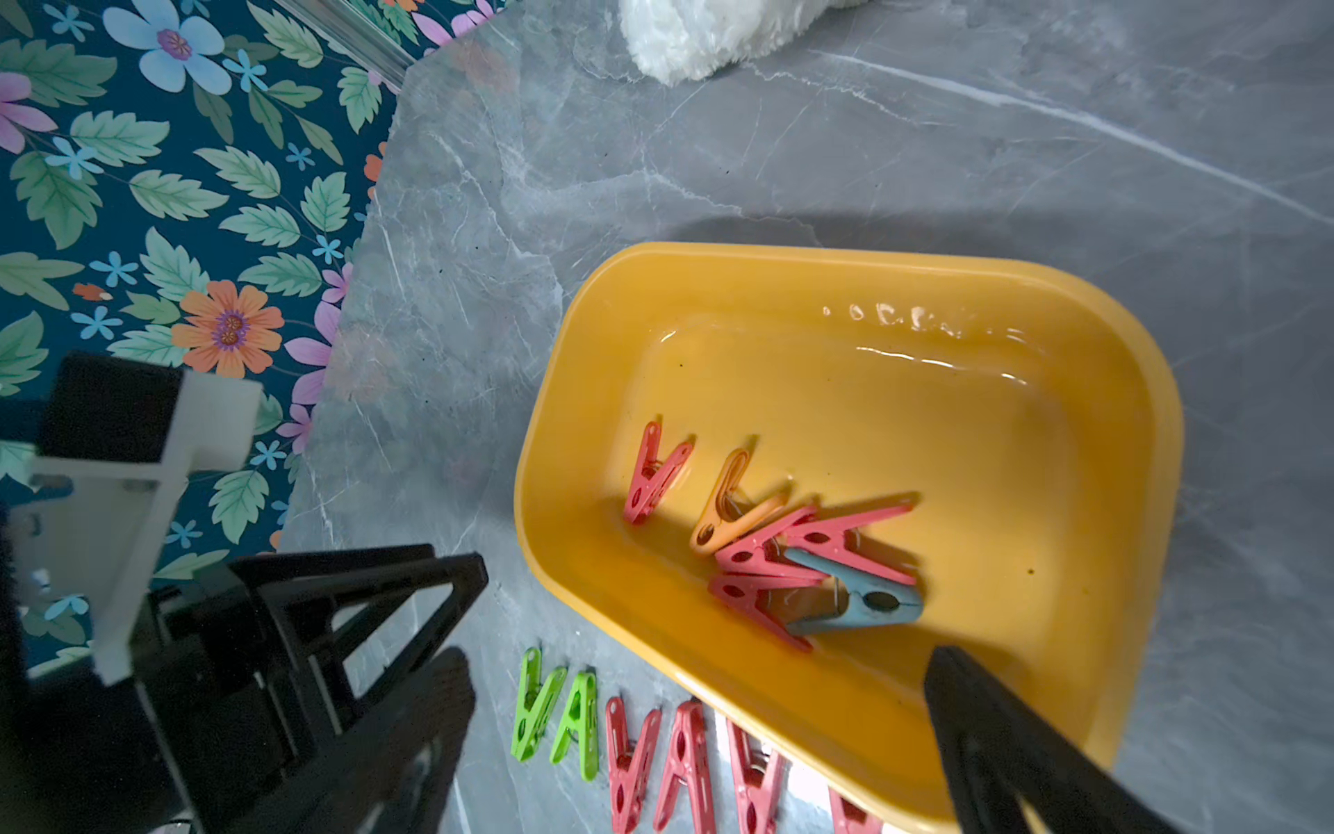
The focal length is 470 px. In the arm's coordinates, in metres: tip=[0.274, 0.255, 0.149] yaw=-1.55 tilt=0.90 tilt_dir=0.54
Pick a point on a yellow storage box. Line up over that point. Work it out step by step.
Yellow storage box: at (795, 289)
Spot straight below the gripper: (842, 613)
Gap right in the image ≈ -0.001 m
Gap up in the image ≈ 0.127 m
Image right, in the arm's axes = (cos(yaw), sin(yaw)) = (cos(-1.55), sin(-1.55)) = (0.021, -1.000)
Image up, in the arm's axes = (-sin(yaw), cos(yaw)) = (1.000, 0.021)
Move = gap right × image right + gap up × image up = -0.001 × (0.021, -1.000) + 0.127 × (1.000, 0.021) = (0.127, 0.004) m
Target = tip + move = (0.274, 0.255) + (0.127, 0.004) = (0.401, 0.259) m
Length of the move = √(0.127² + 0.004²) = 0.127 m
Lined up to begin with (within 0.02 m)? 0.127 ≥ 0.02, so no
